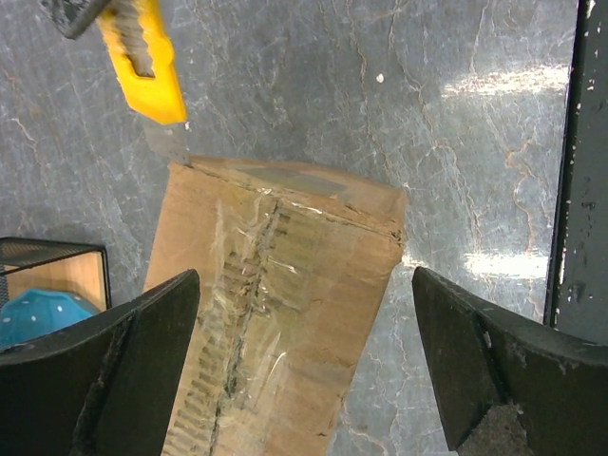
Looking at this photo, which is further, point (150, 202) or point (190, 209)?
point (150, 202)

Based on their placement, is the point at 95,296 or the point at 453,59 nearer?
the point at 453,59

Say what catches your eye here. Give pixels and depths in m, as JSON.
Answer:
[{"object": "express box", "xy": [275, 313], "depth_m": 0.158}, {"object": "yellow knife", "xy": [152, 57], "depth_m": 0.127}, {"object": "grey table", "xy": [456, 142], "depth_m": 0.325}]

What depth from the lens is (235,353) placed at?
0.17m

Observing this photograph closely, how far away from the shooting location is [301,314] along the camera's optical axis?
15.5cm

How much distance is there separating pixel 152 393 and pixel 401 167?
0.29 m

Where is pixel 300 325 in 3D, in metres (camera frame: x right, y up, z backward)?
(-0.004, -0.040, -0.156)

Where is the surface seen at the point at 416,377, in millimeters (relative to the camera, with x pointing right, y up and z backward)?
(107, -148, -372)

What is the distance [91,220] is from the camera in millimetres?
451

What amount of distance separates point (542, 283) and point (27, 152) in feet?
1.94

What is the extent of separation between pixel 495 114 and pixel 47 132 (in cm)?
49.3

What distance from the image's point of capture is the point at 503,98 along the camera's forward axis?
310mm

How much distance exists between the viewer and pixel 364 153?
1.143ft

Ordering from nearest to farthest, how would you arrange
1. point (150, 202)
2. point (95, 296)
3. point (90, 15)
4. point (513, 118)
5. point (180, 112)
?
point (90, 15) < point (180, 112) < point (513, 118) < point (150, 202) < point (95, 296)

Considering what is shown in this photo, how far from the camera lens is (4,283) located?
488 mm

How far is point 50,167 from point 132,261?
157mm

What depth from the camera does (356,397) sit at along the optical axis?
393 mm

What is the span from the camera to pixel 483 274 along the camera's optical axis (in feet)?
1.11
